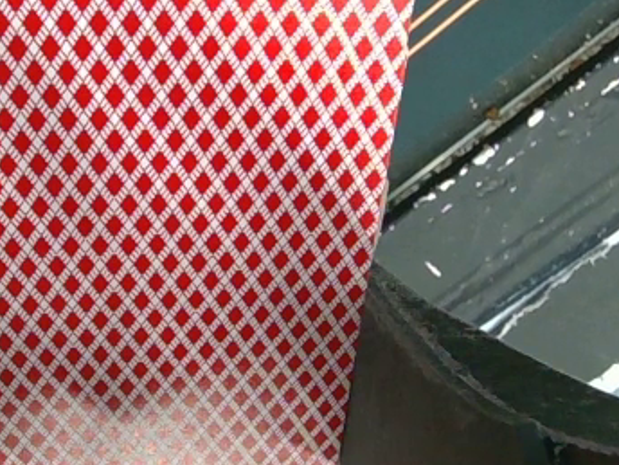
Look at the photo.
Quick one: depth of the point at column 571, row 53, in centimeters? 30.8
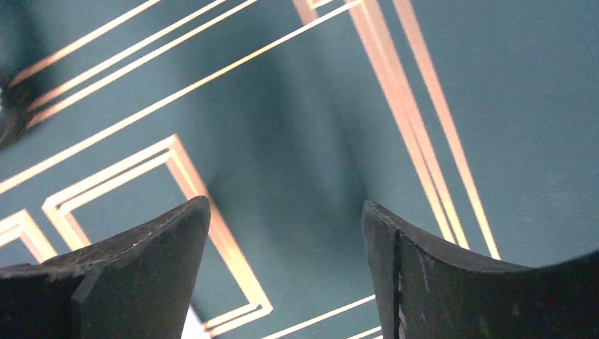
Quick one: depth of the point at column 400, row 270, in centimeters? 9.3
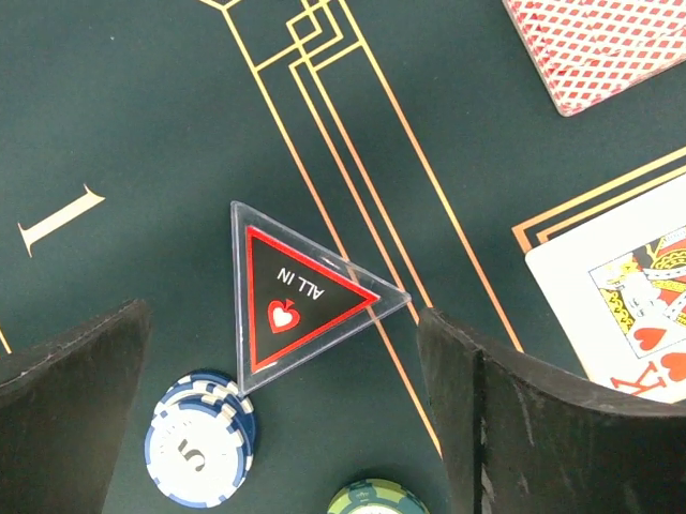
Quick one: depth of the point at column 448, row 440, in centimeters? 11.8
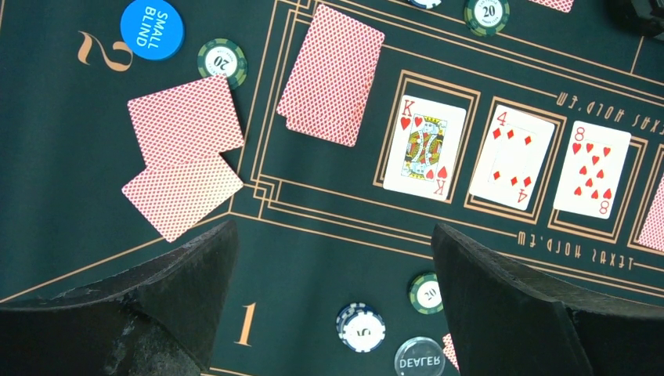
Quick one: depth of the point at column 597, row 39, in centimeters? 31.9
